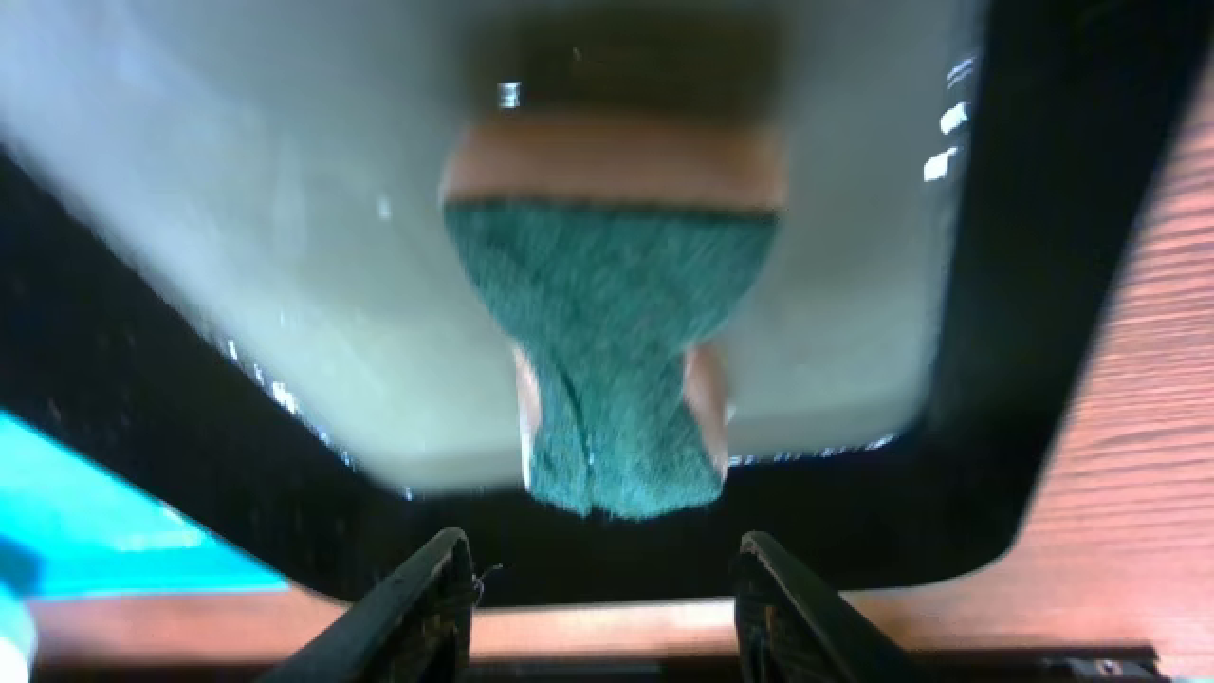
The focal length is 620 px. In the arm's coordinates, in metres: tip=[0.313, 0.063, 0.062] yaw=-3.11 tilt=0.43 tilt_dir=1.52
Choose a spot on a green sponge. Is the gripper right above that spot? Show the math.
Green sponge: pixel (613, 285)
Spot straight below the gripper: (608, 390)
Gap right in the picture ≈ 0.001 m
Gap up in the picture ≈ 0.027 m
Picture right, in the arm's axes = (cos(yaw), sin(yaw)) = (cos(-3.11), sin(-3.11)) = (-1.000, -0.032)
Picture up, in the arm's axes = (-sin(yaw), cos(yaw)) = (0.032, -1.000)
Move = gap right × picture right + gap up × picture up = 0.001 × (-1.000, -0.032) + 0.027 × (0.032, -1.000) = (0.000, -0.027) m
Goal = tip + move = (0.313, 0.063) + (0.000, -0.027) = (0.313, 0.036) m
Distance to move = √(0.000² + (-0.027)²) = 0.027 m
Lined up (within 0.02 m)? 0.027 ≥ 0.02, so no
